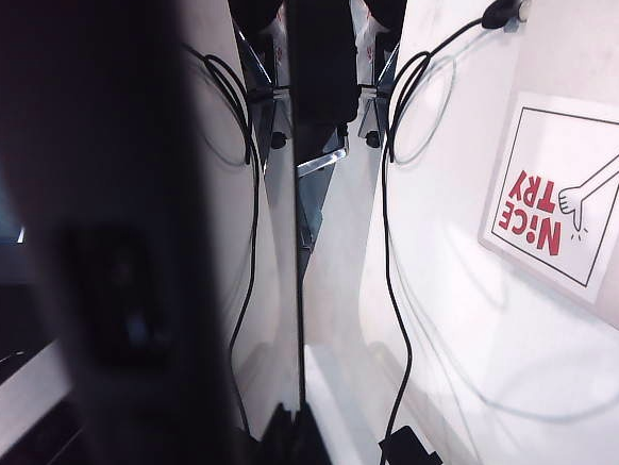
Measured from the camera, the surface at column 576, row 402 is 259 mm away.
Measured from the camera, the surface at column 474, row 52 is 351 mm away.
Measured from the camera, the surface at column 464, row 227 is 359 mm away.
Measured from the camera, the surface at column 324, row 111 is 1507 mm away.
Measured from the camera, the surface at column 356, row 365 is 559 mm away.
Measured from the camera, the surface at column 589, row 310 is 229 mm away.
